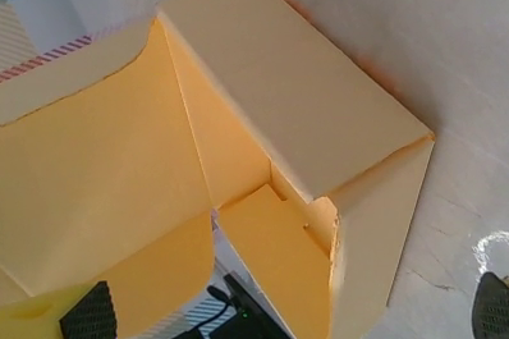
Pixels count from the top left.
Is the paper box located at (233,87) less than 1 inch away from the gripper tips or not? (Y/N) N
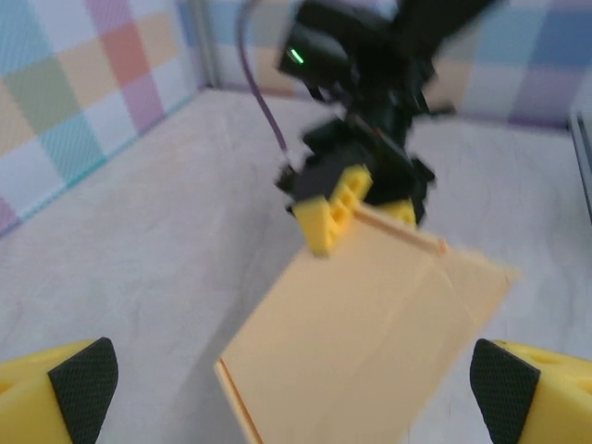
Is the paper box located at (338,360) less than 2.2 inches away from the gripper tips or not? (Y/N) N
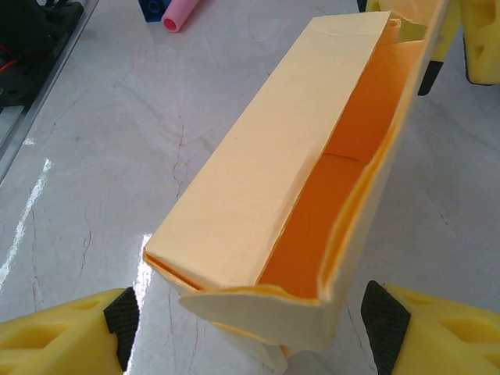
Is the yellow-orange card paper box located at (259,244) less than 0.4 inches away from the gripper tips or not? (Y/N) N
